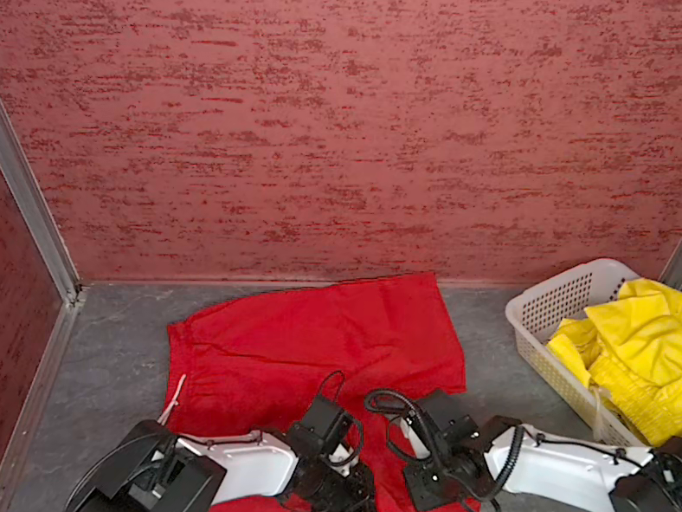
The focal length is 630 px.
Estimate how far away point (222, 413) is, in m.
1.007
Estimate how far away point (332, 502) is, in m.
0.833
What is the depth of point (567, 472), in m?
0.592
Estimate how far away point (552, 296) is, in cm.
112.0
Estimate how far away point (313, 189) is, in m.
1.094
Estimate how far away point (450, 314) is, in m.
1.196
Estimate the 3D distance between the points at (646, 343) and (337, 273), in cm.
57.5
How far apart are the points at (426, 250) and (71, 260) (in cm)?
69.2
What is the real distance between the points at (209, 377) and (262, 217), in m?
0.310
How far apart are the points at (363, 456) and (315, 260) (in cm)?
44.8
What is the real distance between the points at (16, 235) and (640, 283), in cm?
107.5
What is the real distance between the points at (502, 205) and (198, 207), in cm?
54.6
